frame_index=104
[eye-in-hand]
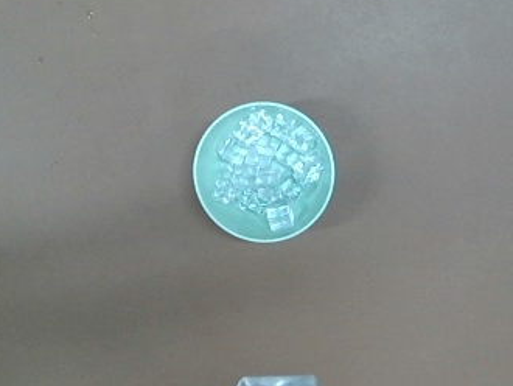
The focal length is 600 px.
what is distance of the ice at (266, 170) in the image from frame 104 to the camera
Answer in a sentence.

The distance from the camera to the ice at (266, 170) in the image from frame 104 is 589 mm.

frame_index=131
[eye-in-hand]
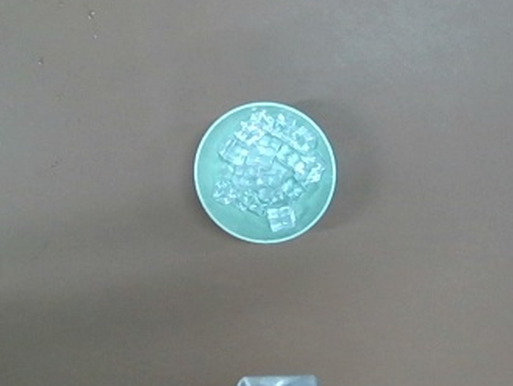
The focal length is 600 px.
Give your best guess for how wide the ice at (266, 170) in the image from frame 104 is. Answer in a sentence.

The width of the ice at (266, 170) in the image from frame 104 is 95 mm.

